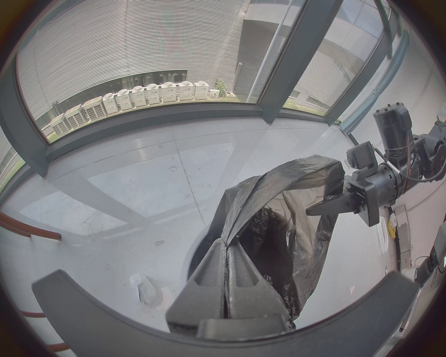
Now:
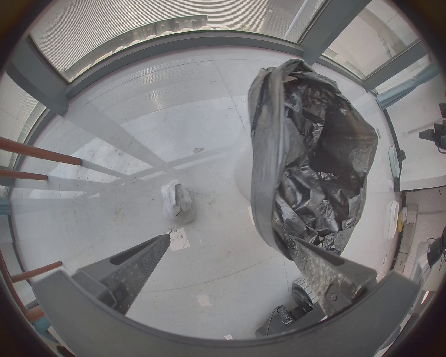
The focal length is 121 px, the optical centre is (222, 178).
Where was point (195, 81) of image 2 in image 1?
[155, 167]
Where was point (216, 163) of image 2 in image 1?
[176, 255]
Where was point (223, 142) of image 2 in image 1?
[181, 233]
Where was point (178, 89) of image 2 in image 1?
[140, 177]
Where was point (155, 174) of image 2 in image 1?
[123, 263]
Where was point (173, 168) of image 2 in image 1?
[138, 259]
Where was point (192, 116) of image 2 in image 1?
[152, 208]
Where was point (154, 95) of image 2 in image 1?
[119, 182]
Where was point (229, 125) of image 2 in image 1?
[186, 215]
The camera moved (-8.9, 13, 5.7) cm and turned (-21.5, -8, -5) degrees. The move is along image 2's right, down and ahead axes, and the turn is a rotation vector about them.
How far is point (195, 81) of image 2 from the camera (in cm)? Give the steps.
In image 1: (155, 167)
Lens distortion: too large to triangulate
Estimated depth ≈ 36.3 cm
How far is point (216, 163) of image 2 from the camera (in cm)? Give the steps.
In image 1: (176, 255)
Lens distortion: too large to triangulate
Estimated depth ≈ 34.6 cm
